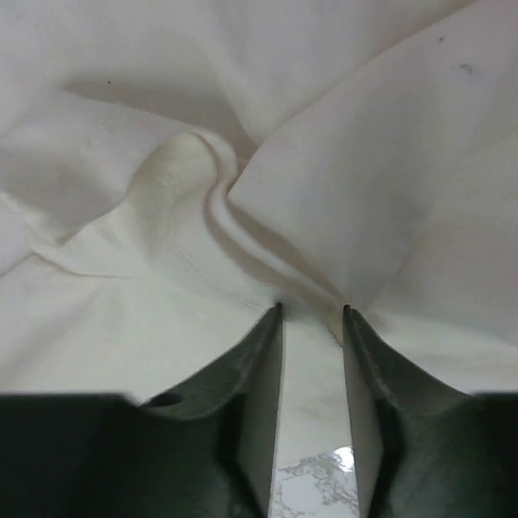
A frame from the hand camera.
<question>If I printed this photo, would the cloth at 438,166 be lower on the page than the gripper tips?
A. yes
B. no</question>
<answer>B.</answer>
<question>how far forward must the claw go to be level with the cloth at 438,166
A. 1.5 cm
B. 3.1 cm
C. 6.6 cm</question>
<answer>B.</answer>
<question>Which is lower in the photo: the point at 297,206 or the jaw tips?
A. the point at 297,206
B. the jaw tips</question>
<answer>B.</answer>
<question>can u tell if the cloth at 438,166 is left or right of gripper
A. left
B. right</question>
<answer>B.</answer>
